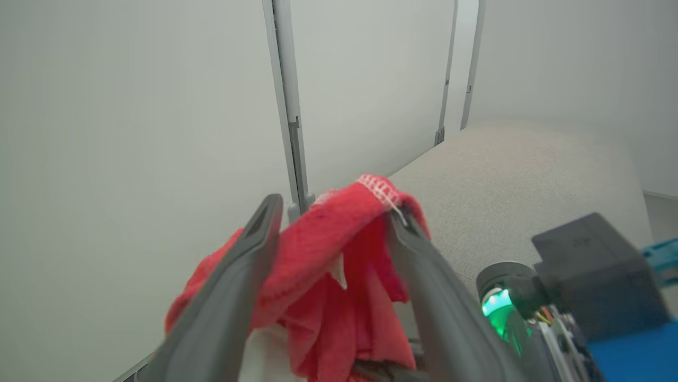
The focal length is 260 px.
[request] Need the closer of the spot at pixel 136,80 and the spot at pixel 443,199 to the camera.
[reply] spot at pixel 136,80
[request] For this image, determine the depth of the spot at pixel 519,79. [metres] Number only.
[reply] 1.086
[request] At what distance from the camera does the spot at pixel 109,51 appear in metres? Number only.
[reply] 0.401
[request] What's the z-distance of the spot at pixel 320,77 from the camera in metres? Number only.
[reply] 0.753
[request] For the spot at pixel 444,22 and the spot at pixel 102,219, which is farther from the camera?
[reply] spot at pixel 444,22
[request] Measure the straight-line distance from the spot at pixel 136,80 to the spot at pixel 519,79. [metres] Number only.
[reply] 1.328
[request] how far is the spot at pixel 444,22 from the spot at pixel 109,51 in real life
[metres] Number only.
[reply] 1.297
